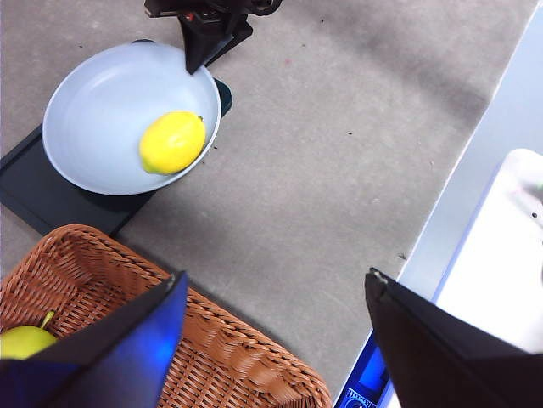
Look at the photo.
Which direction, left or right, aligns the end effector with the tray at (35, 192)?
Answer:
For the tray at (35, 192), it's left.
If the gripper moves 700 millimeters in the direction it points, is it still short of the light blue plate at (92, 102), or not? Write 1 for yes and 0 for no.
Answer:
0
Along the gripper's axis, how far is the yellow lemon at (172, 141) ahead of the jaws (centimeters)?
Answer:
Still 29 centimeters.
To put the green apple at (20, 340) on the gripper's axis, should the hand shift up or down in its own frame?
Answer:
Go down.
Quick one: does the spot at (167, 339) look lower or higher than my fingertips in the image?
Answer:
The spot at (167, 339) is lower in the image.
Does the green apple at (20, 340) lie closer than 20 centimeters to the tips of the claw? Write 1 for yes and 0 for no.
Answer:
0
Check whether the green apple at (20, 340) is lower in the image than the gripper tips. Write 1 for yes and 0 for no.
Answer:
1.
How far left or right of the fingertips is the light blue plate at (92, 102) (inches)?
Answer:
Something like 9 inches to the left.
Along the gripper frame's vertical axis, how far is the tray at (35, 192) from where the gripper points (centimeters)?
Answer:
Go 7 centimeters down.
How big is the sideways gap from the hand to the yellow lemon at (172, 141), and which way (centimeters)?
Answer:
Estimate: 11 centimeters to the left.
